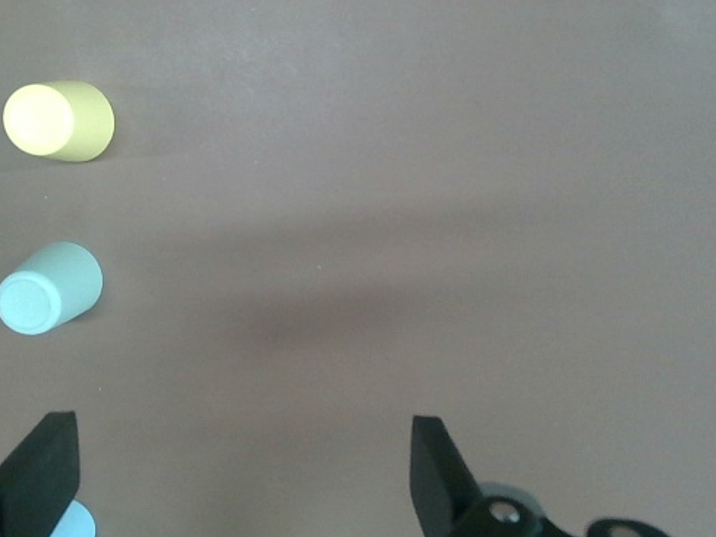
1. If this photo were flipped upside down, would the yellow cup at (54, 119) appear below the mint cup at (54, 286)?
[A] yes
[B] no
[A] yes
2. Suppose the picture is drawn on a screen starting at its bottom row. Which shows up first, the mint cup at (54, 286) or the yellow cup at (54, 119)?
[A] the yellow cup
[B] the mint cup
[B] the mint cup
